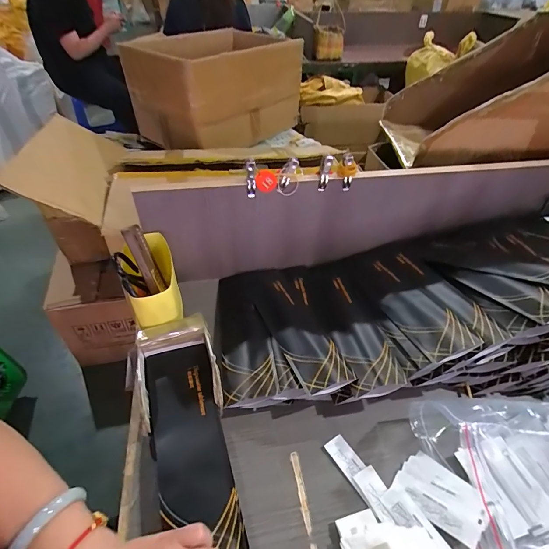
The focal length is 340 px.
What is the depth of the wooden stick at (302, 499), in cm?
41.0
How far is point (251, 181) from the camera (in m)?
0.543
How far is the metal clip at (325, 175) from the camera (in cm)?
56.3
